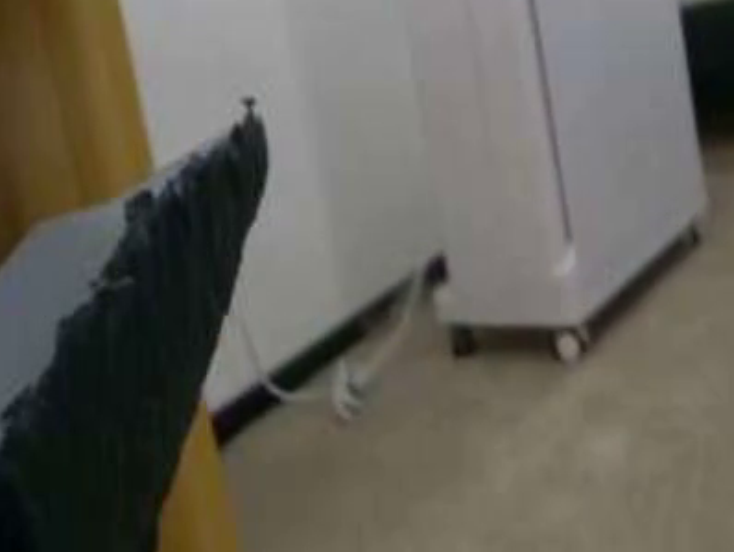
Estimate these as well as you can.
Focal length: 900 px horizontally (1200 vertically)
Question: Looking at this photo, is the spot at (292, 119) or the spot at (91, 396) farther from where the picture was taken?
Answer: spot at (292, 119)

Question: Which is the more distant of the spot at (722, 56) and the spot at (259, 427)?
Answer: spot at (722, 56)

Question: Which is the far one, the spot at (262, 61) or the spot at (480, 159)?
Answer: spot at (262, 61)

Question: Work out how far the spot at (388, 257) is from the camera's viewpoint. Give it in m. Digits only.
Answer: 1.95

